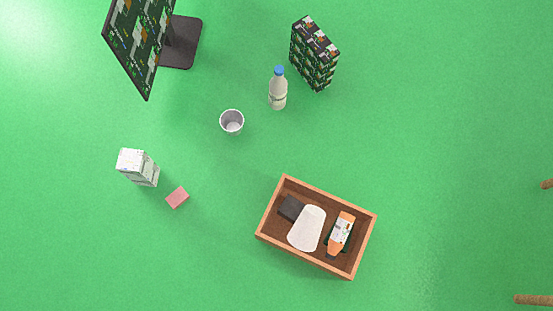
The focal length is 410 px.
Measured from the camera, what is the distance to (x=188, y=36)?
58.06 inches

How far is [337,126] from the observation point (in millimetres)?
1392

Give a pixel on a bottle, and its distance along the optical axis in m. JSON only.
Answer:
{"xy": [277, 88], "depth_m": 1.261}

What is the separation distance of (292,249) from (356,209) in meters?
0.220

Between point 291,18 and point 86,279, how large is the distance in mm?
1137

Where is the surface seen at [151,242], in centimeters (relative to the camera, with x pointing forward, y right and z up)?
(125.9, -39.1, -27.2)

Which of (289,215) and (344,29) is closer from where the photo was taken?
(289,215)

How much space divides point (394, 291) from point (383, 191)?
0.305 meters

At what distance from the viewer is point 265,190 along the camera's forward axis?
1319mm

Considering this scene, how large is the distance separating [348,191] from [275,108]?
373mm

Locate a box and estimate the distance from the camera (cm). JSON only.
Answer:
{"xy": [137, 167], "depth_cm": 113.1}

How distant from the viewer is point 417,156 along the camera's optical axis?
4.483 feet

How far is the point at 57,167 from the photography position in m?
1.324

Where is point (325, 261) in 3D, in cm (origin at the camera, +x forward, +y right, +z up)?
(125.3, 15.2, -32.6)

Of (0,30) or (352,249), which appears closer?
(352,249)

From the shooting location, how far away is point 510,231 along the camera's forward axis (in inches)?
51.12

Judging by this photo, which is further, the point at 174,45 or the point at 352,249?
the point at 174,45

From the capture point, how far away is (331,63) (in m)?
1.267

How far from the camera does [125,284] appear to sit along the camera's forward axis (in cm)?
121.9
